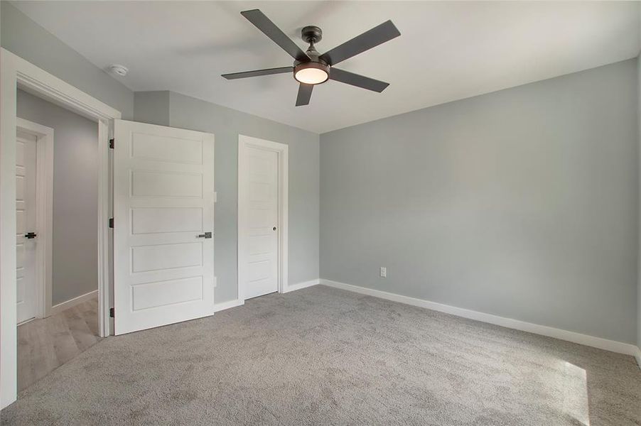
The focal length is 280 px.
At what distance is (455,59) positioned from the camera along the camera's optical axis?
2398mm

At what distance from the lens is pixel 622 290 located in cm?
240

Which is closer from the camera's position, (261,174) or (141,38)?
(141,38)

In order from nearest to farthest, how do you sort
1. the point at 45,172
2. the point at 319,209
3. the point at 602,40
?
1. the point at 602,40
2. the point at 45,172
3. the point at 319,209

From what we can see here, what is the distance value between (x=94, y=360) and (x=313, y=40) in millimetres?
2991

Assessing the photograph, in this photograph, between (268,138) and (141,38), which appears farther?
(268,138)

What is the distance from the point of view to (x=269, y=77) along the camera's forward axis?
2715 mm

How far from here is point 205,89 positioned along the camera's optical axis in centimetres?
302

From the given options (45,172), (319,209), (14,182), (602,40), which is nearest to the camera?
(14,182)

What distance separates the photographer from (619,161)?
2.41 meters

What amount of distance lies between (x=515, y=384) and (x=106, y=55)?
4008mm

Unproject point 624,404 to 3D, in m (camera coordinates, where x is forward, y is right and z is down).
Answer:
(1.78, 1.90, 1.20)

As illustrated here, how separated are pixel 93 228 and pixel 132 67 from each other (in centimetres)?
258

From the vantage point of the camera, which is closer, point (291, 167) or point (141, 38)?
point (141, 38)

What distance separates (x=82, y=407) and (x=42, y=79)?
7.11 ft

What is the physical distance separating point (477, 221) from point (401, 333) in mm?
1487

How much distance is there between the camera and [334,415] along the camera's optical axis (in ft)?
5.44

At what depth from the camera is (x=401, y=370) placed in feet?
6.99

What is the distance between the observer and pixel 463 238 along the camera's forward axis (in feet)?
10.6

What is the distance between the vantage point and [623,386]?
195 cm

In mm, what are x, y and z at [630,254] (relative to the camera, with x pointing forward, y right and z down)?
(2367, 2589, 347)

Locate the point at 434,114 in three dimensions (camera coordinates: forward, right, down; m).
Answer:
(3.45, 1.39, -1.20)

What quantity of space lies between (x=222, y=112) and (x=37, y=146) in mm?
2110
